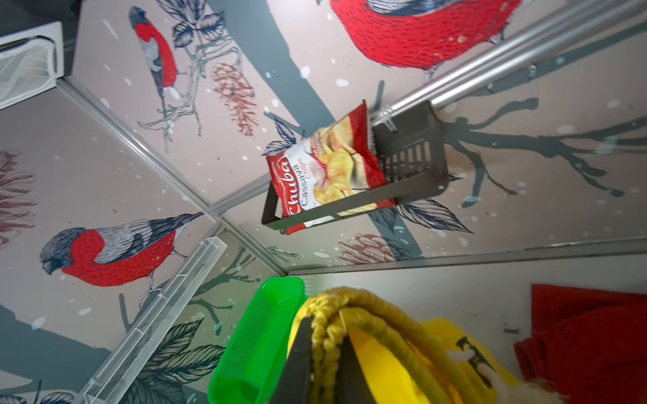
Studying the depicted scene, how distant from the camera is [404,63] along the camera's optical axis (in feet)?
1.25

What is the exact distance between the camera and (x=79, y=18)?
0.53 m

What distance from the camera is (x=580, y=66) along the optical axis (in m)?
0.31

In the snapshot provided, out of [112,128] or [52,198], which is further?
[112,128]

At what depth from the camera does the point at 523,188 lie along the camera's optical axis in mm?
447

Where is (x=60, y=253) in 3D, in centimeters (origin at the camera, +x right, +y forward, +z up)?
(-68.2, 58.8, -13.3)

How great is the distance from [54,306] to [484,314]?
39.72 inches

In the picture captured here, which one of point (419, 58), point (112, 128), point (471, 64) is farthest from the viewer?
point (112, 128)

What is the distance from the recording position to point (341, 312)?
8.4 centimetres

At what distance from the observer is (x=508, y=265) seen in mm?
505

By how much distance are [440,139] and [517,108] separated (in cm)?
15.3

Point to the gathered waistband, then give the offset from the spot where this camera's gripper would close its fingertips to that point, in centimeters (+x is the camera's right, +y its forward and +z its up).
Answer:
(325, 349), offset (0.2, -2.2, 0.5)

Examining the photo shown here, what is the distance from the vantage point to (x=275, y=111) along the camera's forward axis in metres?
0.53

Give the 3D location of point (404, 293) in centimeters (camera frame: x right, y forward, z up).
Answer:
(22.1, 61.4, -24.1)

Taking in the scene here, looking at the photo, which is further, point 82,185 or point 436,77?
point 82,185

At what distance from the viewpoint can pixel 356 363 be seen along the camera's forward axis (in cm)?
6.8

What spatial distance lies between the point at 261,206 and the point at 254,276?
336 millimetres

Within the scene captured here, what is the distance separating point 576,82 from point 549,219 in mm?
269
